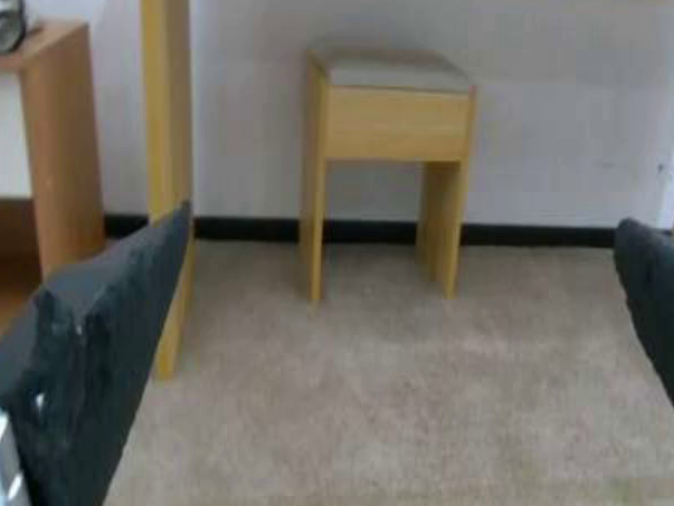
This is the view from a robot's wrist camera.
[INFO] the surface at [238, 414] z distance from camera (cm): 96
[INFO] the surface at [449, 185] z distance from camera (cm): 127
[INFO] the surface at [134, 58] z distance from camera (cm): 128
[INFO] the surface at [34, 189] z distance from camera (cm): 85
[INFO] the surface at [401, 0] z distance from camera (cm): 132
